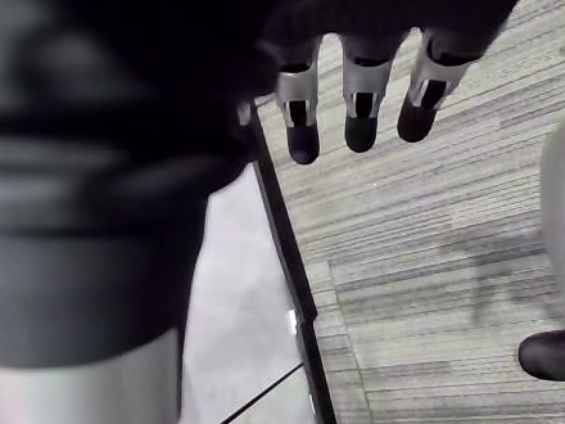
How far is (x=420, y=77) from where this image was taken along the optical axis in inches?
5.66

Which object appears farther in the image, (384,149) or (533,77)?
(384,149)

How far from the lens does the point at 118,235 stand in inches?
1.93

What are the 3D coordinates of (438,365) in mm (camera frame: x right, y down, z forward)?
(246, 242, 581)

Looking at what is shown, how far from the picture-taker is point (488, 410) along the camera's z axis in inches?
21.27

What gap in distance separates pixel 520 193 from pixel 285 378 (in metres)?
0.457

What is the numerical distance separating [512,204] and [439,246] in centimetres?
11.8

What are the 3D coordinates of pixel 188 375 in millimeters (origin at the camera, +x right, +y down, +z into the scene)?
(-114, 199, 473)

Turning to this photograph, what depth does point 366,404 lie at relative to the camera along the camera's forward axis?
0.654 meters

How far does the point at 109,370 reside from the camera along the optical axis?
0.170ft

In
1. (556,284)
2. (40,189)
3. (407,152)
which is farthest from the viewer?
(407,152)

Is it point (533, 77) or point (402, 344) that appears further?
point (402, 344)

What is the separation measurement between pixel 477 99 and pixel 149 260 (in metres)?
0.597

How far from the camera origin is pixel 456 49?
0.359 ft

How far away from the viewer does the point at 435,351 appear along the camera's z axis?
58.3 cm

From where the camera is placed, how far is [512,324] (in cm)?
51.9

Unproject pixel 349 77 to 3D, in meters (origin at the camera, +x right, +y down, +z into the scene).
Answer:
(0.027, -0.052, 0.151)

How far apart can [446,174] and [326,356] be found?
387 mm

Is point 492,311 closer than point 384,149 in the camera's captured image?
Yes

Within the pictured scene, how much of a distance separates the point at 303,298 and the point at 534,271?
0.381 m

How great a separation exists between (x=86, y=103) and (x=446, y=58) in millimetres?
113

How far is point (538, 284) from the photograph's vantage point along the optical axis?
50.0 centimetres

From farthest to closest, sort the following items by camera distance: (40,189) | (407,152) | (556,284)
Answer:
(407,152) > (556,284) > (40,189)
